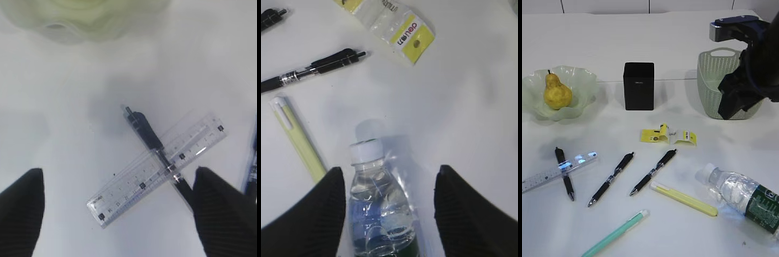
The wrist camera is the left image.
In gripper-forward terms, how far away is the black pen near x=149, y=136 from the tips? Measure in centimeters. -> 15.5
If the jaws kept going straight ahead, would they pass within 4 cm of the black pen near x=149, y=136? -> no
